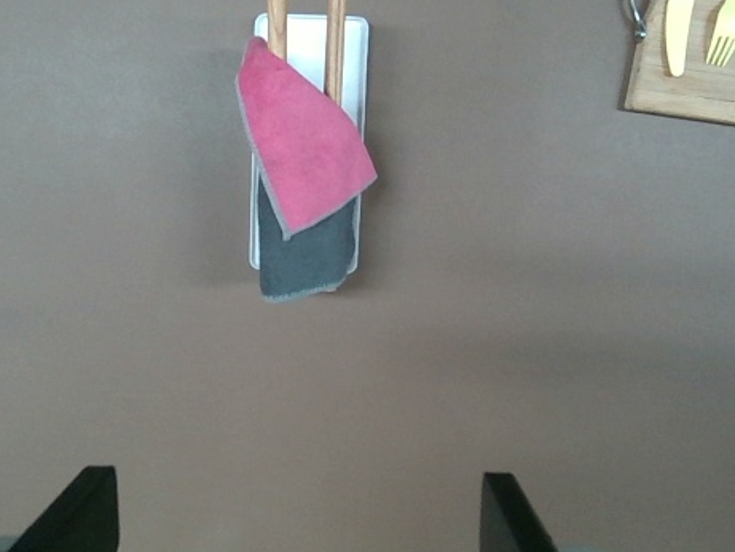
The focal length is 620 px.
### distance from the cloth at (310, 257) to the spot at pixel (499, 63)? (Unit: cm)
26.8 cm

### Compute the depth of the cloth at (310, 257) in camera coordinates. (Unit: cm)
50.0 cm

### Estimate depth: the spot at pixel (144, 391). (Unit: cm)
63.1 cm

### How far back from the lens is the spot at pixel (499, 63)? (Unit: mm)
587 mm

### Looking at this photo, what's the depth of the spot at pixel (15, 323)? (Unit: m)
0.615 m

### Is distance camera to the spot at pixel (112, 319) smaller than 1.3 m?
yep

